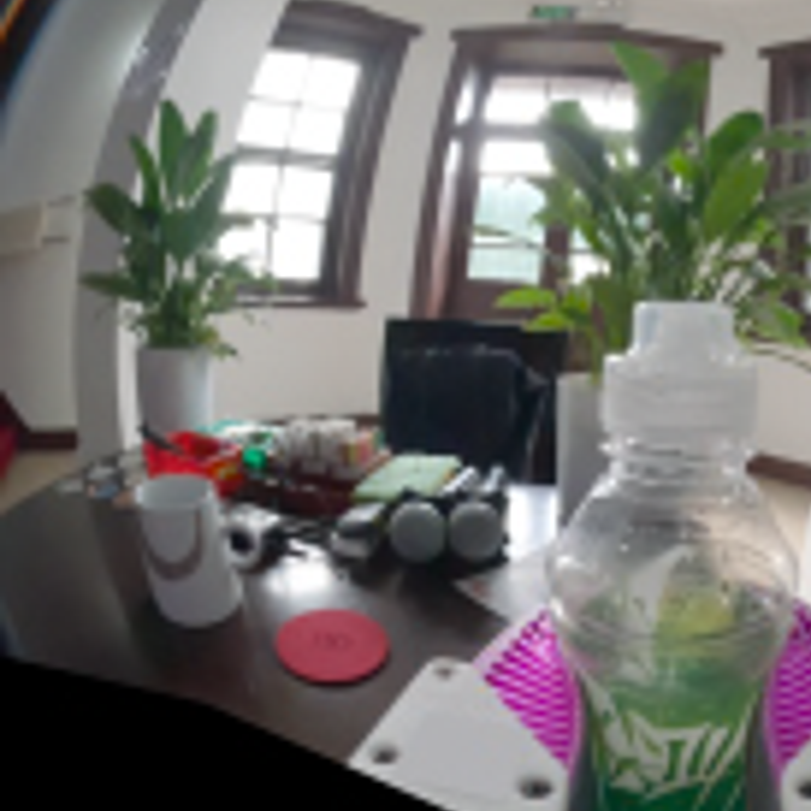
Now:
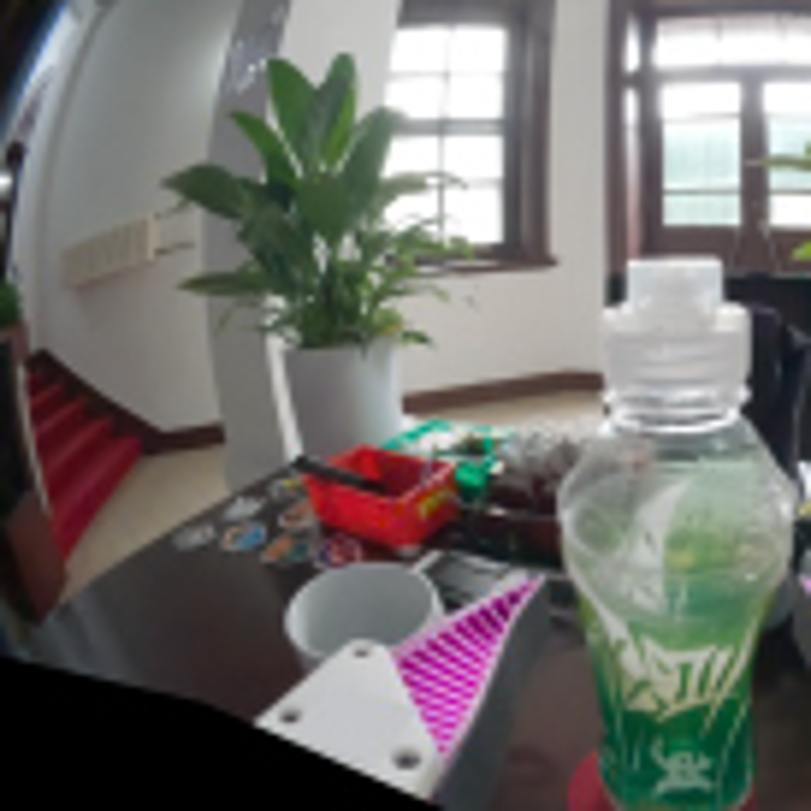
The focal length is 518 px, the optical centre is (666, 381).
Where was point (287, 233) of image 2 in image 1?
[151, 250]
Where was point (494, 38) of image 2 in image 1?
[347, 73]
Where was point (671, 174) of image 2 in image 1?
[481, 228]
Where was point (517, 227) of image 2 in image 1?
[334, 266]
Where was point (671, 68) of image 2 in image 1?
[499, 123]
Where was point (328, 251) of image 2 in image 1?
[175, 269]
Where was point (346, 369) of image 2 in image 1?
[177, 369]
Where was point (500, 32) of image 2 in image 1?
[353, 68]
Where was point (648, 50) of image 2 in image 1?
[481, 103]
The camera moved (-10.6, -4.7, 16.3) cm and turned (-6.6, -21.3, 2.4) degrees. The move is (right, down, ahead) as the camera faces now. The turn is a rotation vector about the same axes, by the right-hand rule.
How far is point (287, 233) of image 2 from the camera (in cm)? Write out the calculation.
Match in image 1: (151, 250)
Lens distortion: too large to triangulate
Depth ≈ 39.7 cm
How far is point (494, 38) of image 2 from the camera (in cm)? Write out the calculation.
Match in image 1: (347, 73)
Lens distortion: too large to triangulate
Depth ≈ 297.2 cm
